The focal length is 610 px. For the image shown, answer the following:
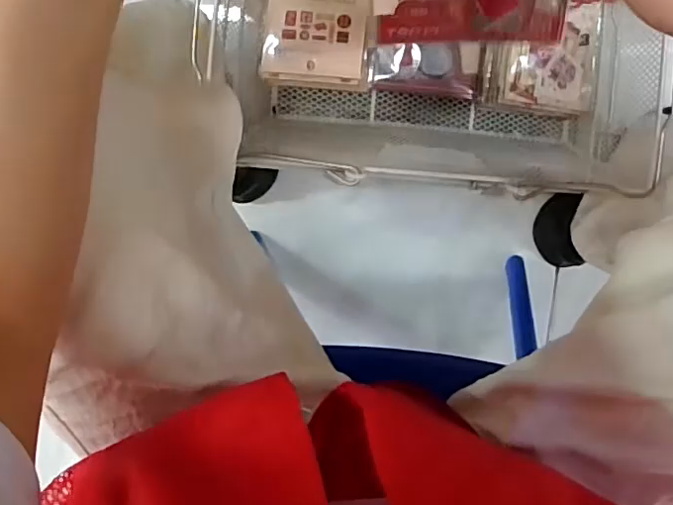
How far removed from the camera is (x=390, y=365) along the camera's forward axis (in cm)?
52.0

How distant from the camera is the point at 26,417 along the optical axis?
206 millimetres

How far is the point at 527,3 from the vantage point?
0.28 metres

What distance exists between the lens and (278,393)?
0.25 meters

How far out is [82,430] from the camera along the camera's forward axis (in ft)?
0.98

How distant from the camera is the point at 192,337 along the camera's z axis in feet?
1.03

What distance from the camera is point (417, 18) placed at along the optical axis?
28.6 cm
